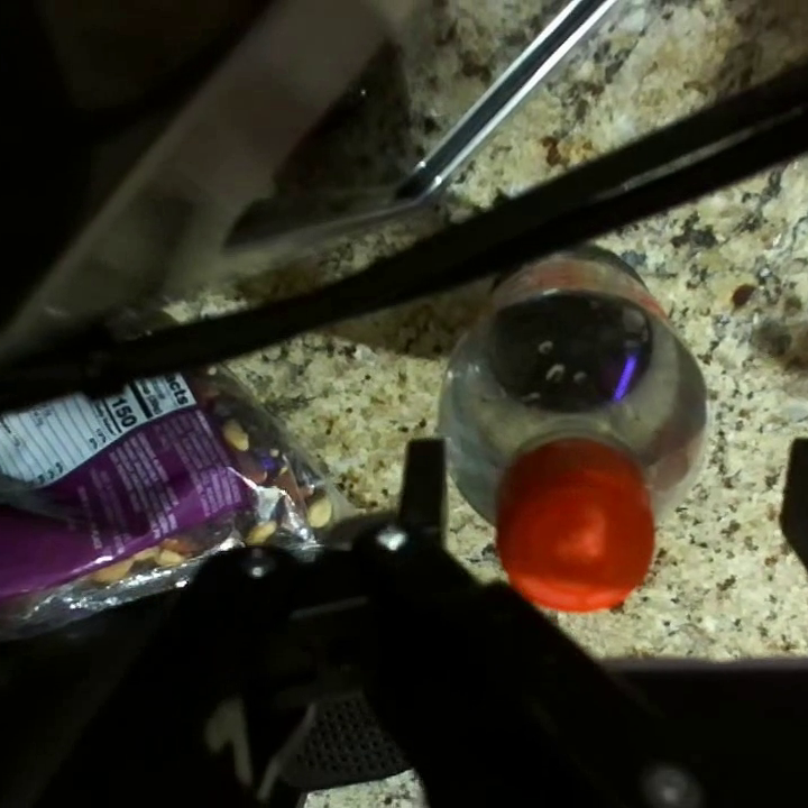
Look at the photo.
Quick check: width of the red cap?
Looks like 1.1 inches.

How much distance separates the camera from the red cap?
Depth: 5.6 inches.

